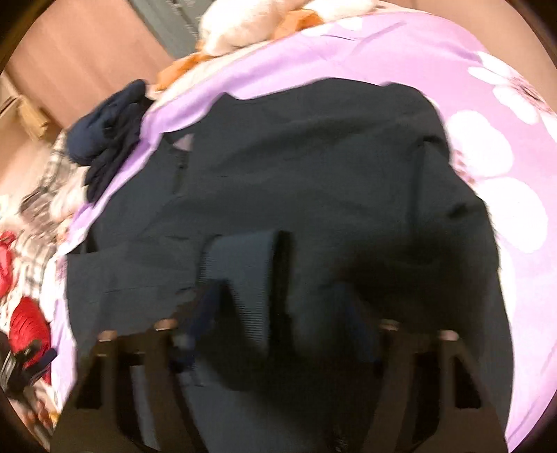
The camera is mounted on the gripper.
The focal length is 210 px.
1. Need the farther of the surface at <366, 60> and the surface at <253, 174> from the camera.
surface at <366, 60>
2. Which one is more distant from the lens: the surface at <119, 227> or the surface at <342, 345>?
surface at <119, 227>
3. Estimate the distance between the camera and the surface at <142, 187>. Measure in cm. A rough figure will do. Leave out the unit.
29
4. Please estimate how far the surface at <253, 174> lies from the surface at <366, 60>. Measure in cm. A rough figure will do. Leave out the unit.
29
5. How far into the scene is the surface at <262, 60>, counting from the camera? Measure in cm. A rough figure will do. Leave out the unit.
31
